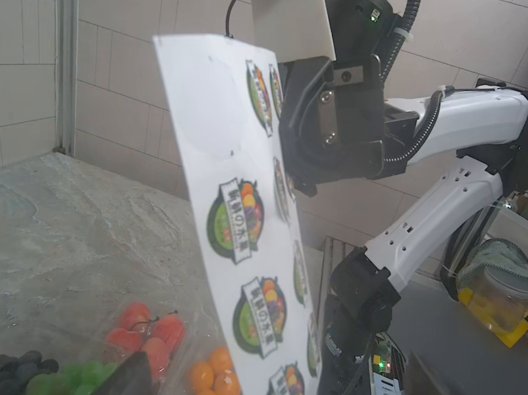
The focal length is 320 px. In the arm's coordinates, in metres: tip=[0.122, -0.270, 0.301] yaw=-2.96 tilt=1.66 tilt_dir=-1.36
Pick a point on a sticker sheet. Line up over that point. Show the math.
Sticker sheet: pixel (220, 75)
Where the gripper would land: (270, 386)
Offset right in the image ~ -0.034 m
Offset up in the image ~ 0.023 m
Image right, in the arm's axes = (cos(yaw), sin(yaw)) = (cos(-2.96), sin(-2.96)) = (-0.984, -0.181)
Image up, in the arm's axes = (-sin(yaw), cos(yaw)) = (0.181, -0.984)
Move = offset right * image right + offset up * image up = -0.034 * (-0.984, -0.181) + 0.023 * (0.181, -0.984) = (0.038, -0.016) m
Goal = tip + move = (0.122, -0.270) + (0.038, -0.016) = (0.160, -0.286) m
Length of the move = sqrt(0.038**2 + (-0.016)**2) = 0.041 m
Already lined up (within 0.02 m)? 0.041 >= 0.02, so no
